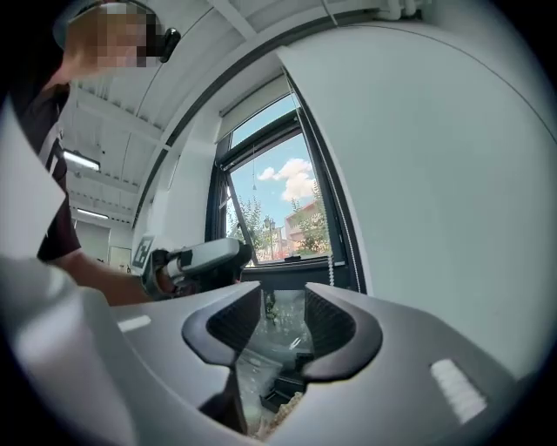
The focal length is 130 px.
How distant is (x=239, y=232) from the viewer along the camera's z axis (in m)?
0.894

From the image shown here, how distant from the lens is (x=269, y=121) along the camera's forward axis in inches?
26.99

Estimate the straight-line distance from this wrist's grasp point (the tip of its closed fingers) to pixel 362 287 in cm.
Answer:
33.9

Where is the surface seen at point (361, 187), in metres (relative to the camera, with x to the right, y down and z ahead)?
(0.245, -0.105, 0.365)

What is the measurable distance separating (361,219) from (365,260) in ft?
0.386

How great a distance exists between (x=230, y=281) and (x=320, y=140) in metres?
0.548

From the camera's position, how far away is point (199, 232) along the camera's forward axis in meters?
0.684

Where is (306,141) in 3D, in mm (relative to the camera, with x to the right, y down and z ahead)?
(110, -361, 534)

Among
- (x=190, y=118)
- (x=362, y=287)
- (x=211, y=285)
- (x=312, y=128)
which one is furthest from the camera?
(x=190, y=118)

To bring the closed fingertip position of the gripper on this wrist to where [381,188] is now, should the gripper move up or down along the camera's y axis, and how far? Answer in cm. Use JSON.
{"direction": "up", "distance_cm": 15.3}

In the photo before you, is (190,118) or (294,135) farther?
(190,118)

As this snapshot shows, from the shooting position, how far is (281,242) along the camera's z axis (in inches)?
28.90

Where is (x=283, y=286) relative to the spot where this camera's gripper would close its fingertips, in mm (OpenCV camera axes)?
(11, 179, 342)

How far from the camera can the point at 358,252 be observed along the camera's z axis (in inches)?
13.38

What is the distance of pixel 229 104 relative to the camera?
95.9 cm

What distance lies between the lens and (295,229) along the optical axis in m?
0.711

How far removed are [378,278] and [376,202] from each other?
21.9cm

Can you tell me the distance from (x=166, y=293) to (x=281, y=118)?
85.4 centimetres

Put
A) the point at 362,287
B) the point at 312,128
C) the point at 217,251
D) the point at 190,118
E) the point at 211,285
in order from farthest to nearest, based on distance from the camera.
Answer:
the point at 190,118 → the point at 312,128 → the point at 362,287 → the point at 211,285 → the point at 217,251

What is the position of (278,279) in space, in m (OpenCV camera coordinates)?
(-0.015, 0.212, 0.464)

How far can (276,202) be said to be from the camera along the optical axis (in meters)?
0.767

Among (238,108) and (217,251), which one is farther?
(238,108)

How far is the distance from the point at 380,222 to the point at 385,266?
0.127 metres

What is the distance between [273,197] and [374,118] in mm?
628

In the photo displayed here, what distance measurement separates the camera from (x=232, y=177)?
970mm

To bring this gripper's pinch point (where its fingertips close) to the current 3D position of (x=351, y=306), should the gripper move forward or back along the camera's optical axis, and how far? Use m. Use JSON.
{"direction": "back", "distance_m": 0.049}

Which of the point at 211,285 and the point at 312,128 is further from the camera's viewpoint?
the point at 312,128
